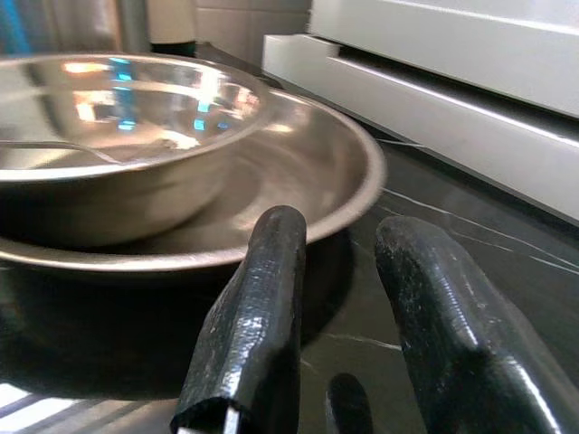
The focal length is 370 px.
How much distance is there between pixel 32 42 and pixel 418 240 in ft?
0.805

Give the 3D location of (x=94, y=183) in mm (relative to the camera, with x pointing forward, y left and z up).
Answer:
(105, 57, 8)

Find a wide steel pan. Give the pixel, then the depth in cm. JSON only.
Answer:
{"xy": [317, 172], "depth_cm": 19.8}

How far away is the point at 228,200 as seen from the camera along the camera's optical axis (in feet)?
0.604

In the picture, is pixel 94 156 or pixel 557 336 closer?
pixel 557 336

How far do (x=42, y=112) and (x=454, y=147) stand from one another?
0.293 metres

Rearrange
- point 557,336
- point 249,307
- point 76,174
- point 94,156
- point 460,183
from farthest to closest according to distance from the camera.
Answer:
point 460,183
point 94,156
point 557,336
point 76,174
point 249,307

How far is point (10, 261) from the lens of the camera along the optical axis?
3.82 inches

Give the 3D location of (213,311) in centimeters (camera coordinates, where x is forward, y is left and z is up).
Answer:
(6.4, 1.3, -1.8)

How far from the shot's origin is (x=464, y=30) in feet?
0.973

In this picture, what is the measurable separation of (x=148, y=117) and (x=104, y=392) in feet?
0.468

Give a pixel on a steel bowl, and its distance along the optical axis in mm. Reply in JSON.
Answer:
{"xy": [118, 136], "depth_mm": 193}

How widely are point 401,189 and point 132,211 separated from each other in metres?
0.167

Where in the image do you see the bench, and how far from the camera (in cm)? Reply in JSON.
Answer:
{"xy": [470, 263], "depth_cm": 6.8}

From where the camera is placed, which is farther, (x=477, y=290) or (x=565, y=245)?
(x=565, y=245)

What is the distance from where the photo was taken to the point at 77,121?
0.186 m

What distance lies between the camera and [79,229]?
12.2 cm

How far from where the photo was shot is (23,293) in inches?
4.97

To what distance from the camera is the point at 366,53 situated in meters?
0.397

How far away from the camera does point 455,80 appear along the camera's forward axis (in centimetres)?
31.7
